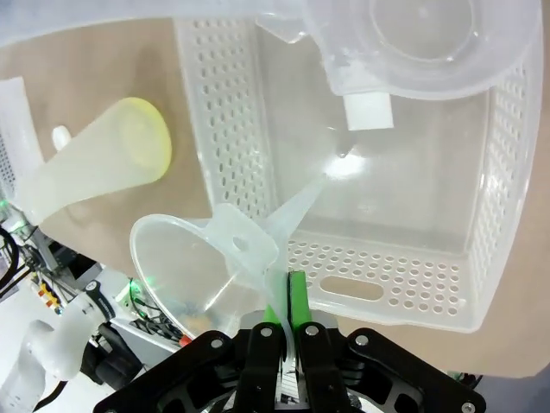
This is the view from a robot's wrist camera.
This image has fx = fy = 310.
Q: whether the point at x=470, y=246 is farther from the viewer than the point at x=116, y=55
A: no
Q: What's the depth of the point at x=481, y=201 in this frame? Reply in plain English.
A: The camera is separated from the point at x=481, y=201 by 8.4 inches.
Q: The point at x=66, y=62 and the point at x=293, y=184: which is further from the camera? Reply in plain English.
A: In terms of distance to the camera, between the point at x=66, y=62 and the point at x=293, y=184 the larger belongs to the point at x=66, y=62.
Q: What distance is the point at x=129, y=138 from the camera at? Reply in plain English.
A: From the viewpoint of this photo, the point at x=129, y=138 is 11.3 inches away.
Q: What is the distance between the camera and the point at x=333, y=295? Reply in plain English.
A: The camera is separated from the point at x=333, y=295 by 9.4 inches.
